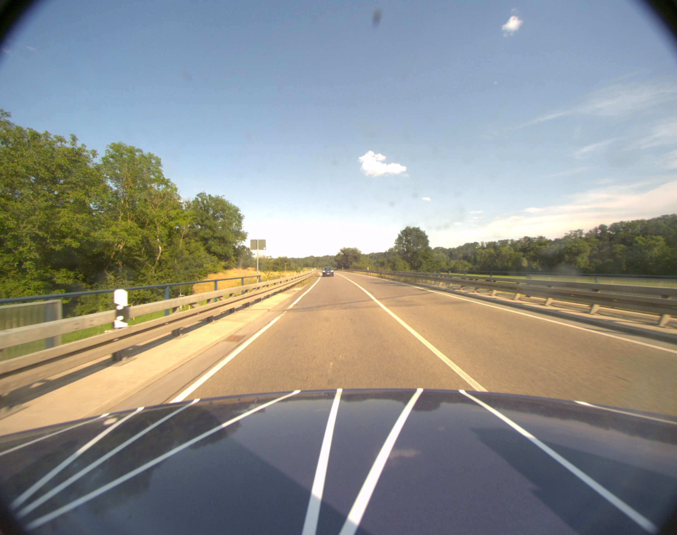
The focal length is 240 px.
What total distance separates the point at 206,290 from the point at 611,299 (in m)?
45.5

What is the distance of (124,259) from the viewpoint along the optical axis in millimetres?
25609

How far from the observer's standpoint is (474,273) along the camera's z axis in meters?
13.5

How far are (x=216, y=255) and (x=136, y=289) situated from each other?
33.8m

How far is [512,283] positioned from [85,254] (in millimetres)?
38818

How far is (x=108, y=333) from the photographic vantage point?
11.7ft

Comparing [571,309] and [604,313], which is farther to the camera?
[571,309]

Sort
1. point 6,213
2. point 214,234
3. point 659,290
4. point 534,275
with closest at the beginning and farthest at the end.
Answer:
1. point 659,290
2. point 534,275
3. point 6,213
4. point 214,234

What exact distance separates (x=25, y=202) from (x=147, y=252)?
1032cm

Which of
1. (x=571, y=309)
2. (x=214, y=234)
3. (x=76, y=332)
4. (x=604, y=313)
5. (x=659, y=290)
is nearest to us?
(x=76, y=332)

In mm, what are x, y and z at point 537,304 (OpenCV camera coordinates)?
(7018, 1224, 8459)

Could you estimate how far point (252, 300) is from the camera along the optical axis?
28.6ft

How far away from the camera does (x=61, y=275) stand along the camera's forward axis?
883 inches

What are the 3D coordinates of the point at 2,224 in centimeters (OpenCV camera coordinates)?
(-2357, -322, 1662)

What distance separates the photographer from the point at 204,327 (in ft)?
20.6

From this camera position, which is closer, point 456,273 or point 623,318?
point 623,318

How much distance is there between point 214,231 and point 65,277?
127 ft

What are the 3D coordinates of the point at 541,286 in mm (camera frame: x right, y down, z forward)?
(6653, 553, 7858)

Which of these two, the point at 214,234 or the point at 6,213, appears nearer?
the point at 6,213

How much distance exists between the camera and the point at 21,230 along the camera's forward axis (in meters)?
18.4

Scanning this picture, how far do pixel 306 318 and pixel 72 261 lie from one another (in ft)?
103

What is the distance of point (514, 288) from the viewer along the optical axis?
866cm

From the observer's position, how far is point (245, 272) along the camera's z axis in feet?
233
